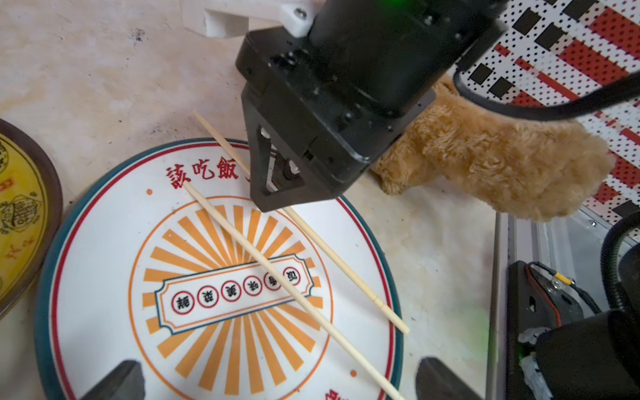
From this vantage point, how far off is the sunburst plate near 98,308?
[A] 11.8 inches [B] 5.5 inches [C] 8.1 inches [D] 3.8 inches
B
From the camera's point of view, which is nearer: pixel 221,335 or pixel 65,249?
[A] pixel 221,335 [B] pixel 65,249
B
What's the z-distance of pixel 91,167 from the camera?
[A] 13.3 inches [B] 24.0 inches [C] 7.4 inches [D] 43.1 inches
C
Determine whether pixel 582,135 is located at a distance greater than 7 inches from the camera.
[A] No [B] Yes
B
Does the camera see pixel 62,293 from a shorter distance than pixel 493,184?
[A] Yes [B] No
A
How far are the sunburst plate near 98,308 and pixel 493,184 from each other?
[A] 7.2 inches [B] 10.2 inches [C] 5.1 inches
B
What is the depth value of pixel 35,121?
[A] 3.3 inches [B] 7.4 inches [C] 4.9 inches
B
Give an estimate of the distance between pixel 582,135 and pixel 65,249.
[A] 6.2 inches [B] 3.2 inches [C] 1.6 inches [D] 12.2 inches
D
